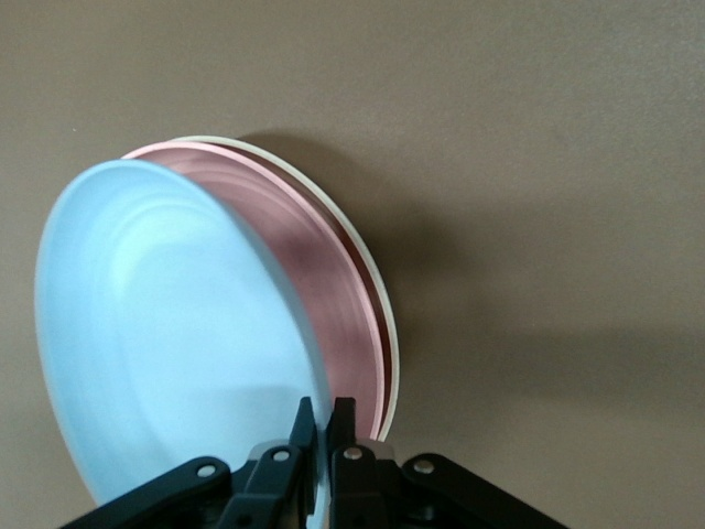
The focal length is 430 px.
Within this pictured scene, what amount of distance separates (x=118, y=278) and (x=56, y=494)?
0.927ft

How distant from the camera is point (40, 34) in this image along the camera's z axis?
0.259 meters

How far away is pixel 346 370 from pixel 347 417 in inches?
1.71

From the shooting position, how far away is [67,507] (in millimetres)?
364

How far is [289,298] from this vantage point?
5.87 inches

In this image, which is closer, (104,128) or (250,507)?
(250,507)

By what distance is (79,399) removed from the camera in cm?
23.2

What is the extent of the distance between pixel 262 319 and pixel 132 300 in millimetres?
82

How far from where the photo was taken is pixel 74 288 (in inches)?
8.67

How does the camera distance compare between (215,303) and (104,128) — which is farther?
(104,128)

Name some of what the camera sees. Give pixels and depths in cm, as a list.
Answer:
- blue plate (166, 343): 21.4 cm
- pink plate (321, 277): 18.7 cm

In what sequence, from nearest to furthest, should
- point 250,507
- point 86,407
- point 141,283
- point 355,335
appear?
point 250,507 < point 355,335 < point 141,283 < point 86,407

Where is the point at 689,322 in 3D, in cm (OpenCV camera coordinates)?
(11.2, 1.9, 14.2)

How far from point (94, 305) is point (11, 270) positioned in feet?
0.529

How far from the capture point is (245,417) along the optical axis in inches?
7.74

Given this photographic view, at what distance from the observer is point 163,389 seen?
22.1 cm

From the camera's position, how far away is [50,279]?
0.709ft

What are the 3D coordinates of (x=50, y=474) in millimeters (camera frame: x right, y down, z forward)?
(-265, 181, 367)
